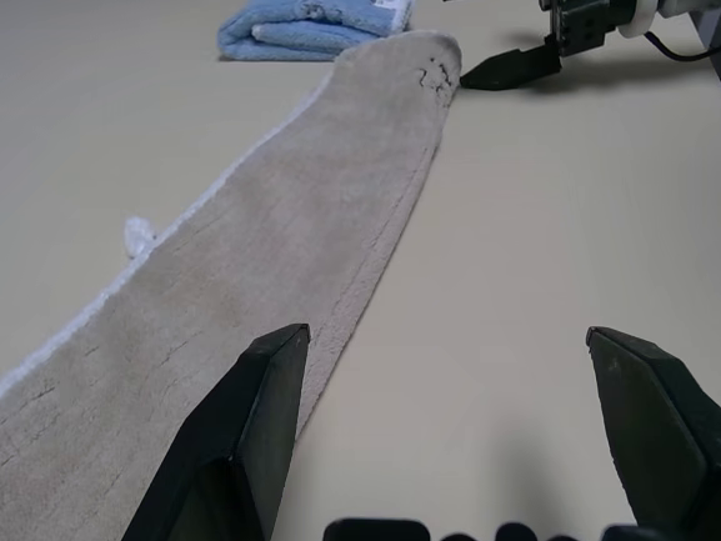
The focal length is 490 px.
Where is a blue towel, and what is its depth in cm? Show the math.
Pixel: (314, 20)
Endpoints: (223, 24), (407, 24)
Span in the image = 407 - 223 = 184 px
Real span ≈ 18.1 cm
Distance = focal length × real span / span in the image = 490 × 18.1 / 184 = 48.2 cm
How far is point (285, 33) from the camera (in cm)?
46.2
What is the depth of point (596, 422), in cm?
18.3
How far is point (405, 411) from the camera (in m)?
0.190
